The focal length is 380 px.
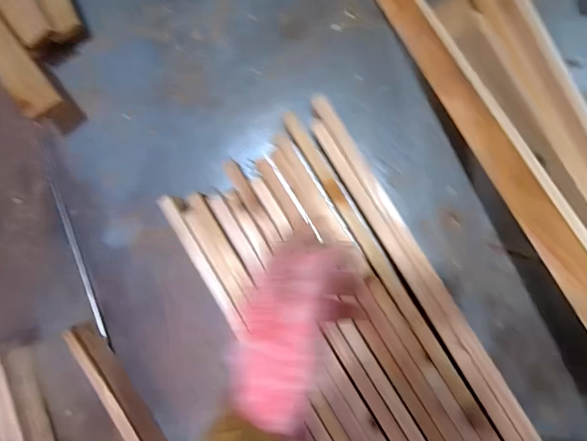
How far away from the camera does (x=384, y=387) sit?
1.264ft

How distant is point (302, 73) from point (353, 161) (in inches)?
5.62

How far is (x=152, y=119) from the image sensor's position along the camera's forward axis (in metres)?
0.472

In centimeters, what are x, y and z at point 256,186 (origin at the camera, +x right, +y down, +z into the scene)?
(-4.0, -3.7, 41.5)

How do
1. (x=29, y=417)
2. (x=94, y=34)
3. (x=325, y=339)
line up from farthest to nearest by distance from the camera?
(x=94, y=34)
(x=29, y=417)
(x=325, y=339)

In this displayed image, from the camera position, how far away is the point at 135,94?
475 millimetres

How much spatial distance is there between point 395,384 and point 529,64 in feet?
1.108

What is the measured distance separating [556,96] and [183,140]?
39.4 centimetres

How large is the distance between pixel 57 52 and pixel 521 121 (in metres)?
0.531

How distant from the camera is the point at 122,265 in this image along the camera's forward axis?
0.464 meters

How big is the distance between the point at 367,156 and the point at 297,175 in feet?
0.314

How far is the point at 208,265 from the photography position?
410 millimetres

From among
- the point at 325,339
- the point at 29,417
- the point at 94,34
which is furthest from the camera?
the point at 94,34

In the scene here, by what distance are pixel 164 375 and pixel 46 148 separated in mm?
325

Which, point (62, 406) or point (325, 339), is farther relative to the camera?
point (62, 406)

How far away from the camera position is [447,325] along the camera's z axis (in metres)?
0.380

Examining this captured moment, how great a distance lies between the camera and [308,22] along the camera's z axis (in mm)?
464

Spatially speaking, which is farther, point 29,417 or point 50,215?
point 50,215

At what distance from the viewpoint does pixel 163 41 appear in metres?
0.476

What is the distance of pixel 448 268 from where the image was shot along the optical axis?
1.415 ft

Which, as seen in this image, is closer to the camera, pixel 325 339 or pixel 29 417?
pixel 325 339

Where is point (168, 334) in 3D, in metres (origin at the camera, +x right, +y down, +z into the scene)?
(-0.152, 0.138, 0.462)

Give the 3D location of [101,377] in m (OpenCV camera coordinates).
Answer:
(-0.211, 0.172, 0.419)
